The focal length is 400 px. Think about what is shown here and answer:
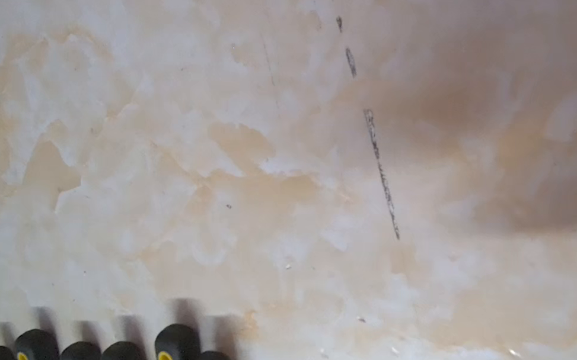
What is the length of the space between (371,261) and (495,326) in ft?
0.153

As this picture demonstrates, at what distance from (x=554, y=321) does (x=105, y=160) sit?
7.59 inches

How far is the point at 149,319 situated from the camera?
0.200 m

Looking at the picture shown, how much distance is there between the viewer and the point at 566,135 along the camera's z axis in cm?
10.8

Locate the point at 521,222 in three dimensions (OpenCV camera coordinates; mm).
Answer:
(73, 12, 116)

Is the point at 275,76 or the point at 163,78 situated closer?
the point at 275,76

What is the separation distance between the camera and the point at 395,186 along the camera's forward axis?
5.27 inches

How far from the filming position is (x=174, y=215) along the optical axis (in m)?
0.183

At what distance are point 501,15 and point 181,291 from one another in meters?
0.162

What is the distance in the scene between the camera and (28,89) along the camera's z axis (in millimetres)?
213

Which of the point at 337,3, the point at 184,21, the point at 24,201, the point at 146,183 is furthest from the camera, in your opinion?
the point at 24,201

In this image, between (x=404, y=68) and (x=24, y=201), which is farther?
(x=24, y=201)

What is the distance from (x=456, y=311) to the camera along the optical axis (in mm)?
129

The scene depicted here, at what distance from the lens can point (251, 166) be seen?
0.160 meters

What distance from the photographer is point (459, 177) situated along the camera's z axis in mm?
124

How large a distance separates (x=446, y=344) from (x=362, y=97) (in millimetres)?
86

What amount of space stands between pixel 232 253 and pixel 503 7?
12.7 centimetres

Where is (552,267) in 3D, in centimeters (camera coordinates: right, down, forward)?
(8.3, 2.5, 11.3)

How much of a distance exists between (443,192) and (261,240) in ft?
0.242

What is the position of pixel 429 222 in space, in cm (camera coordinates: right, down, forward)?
(4.8, 1.4, 13.0)

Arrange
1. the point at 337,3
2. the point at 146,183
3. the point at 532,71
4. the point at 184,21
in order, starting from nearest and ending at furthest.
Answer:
the point at 532,71 < the point at 337,3 < the point at 184,21 < the point at 146,183

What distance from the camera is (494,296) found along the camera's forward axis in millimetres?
122

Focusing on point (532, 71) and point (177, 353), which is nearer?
point (532, 71)
